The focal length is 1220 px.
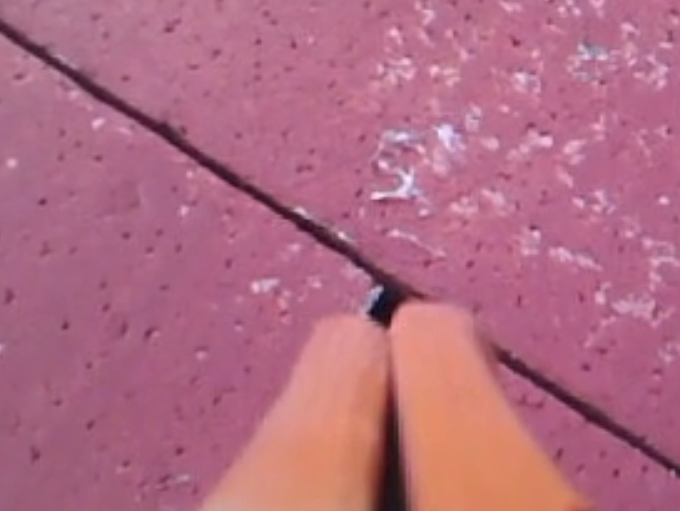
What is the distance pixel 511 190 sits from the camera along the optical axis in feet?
0.762

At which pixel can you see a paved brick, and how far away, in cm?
[606,31], 24.0 cm

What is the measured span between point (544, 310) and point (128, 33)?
0.095 meters

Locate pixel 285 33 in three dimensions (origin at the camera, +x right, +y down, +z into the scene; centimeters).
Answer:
(-1.1, -4.3, 23.8)

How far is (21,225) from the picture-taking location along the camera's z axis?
226 millimetres

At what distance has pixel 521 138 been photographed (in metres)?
0.235

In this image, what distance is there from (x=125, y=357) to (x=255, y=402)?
24mm

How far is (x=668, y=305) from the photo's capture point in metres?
0.228

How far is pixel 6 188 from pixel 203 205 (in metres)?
0.035

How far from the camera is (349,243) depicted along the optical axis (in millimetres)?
229

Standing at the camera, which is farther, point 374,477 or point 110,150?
point 110,150

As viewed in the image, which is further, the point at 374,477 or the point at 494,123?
the point at 494,123

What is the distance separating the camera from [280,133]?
233mm

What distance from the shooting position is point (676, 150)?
0.770 ft

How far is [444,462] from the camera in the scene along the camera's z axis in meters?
0.090

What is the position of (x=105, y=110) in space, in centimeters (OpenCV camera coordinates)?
(-4.4, -2.7, 23.2)
